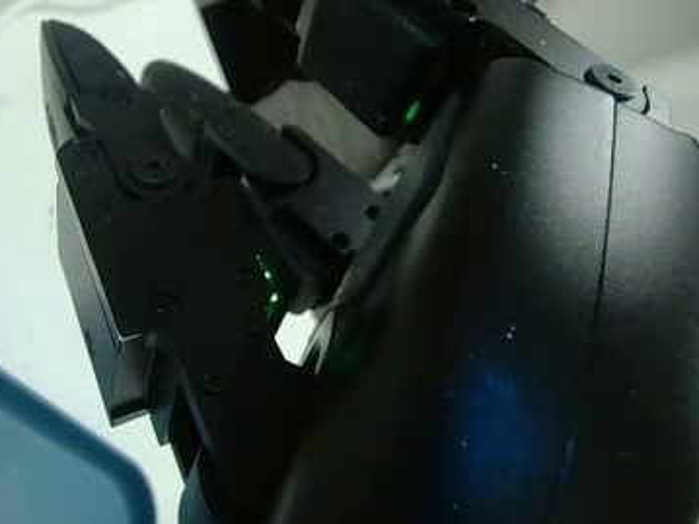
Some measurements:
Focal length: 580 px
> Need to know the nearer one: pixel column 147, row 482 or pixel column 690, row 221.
pixel column 690, row 221
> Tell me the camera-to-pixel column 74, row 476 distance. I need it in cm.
28
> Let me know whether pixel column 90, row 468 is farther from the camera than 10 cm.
Yes.
